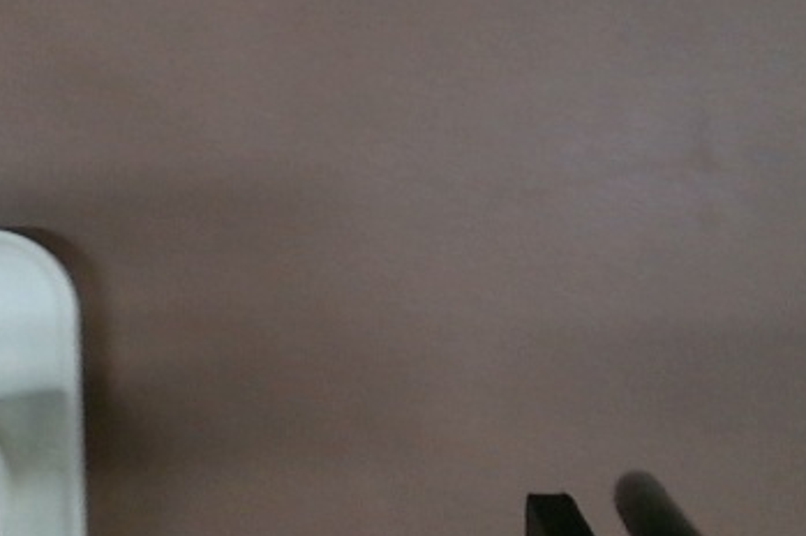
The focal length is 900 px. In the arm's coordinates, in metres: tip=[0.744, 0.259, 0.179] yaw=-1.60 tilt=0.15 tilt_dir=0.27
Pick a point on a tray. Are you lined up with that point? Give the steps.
Tray: pixel (47, 389)
Spot straight below the gripper: (308, 350)
Offset right in the picture ≈ -0.101 m
Offset up in the picture ≈ -0.013 m
Picture right, in the arm's axes = (cos(yaw), sin(yaw)) = (cos(-1.60), sin(-1.60)) = (-0.029, -1.000)
Picture up, in the arm's axes = (-sin(yaw), cos(yaw)) = (1.000, -0.029)
Move = offset right * picture right + offset up * picture up = -0.101 * (-0.029, -1.000) + (-0.013) * (1.000, -0.029) = (-0.010, 0.101) m
New position = tip + move = (0.744, 0.259) + (-0.010, 0.101) = (0.734, 0.360) m
Distance to move = sqrt((-0.010)^2 + 0.101^2) = 0.101 m
Lined up (within 0.02 m)? 0.101 >= 0.02, so no
